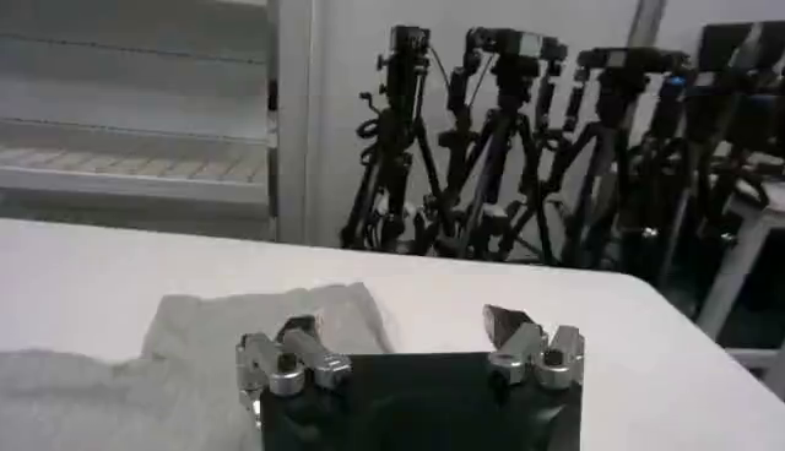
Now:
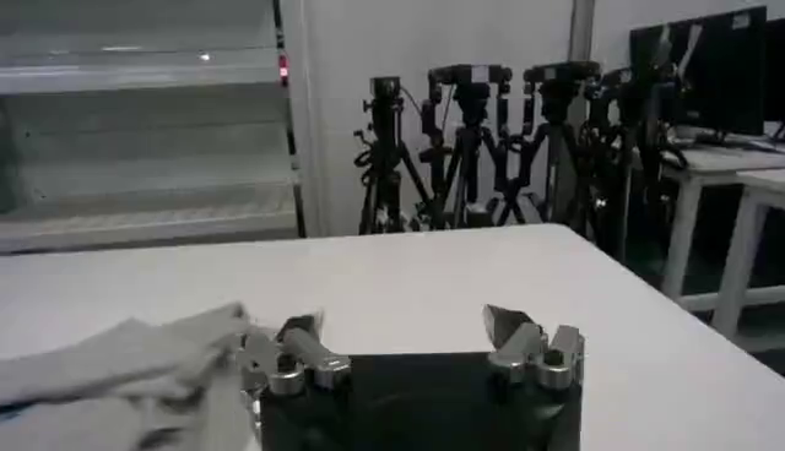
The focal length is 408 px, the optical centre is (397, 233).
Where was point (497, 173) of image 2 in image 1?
[525, 172]
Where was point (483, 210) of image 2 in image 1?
[502, 213]
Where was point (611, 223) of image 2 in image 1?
[654, 256]
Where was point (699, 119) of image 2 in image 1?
[775, 147]
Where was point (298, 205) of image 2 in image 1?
[272, 175]
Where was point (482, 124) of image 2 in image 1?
[520, 109]
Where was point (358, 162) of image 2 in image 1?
[361, 132]
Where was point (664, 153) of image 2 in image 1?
[739, 183]
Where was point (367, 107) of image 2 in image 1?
[382, 64]
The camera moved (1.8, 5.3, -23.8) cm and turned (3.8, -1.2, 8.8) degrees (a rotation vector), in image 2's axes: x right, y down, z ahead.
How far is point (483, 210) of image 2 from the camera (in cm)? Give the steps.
Match in image 1: (502, 213)
Lens distortion: small
Without the rotation = (502, 213) rotated by (-3.8, 1.2, -8.8) degrees = (509, 223)
Parallax in x = 509 − 483 = 26 px
Pixels from centre = 509 − 397 = 112 px
Depth = (focal length × move right − pixels from centre × move ahead) / parallax = (408 × 1.8 − 112 × (-23.8)) / 26 = (734.4 − (-2665.6)) / 26 = 3400 / 26 = 130.8 cm
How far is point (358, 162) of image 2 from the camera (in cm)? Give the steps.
Match in image 1: (361, 132)
Lens distortion: small
Without the rotation = (361, 132) rotated by (-3.8, 1.2, -8.8) degrees = (357, 166)
Parallax in y = 166 − 162 = 4 px, too small to triangulate
Depth ≈ 134.3 cm
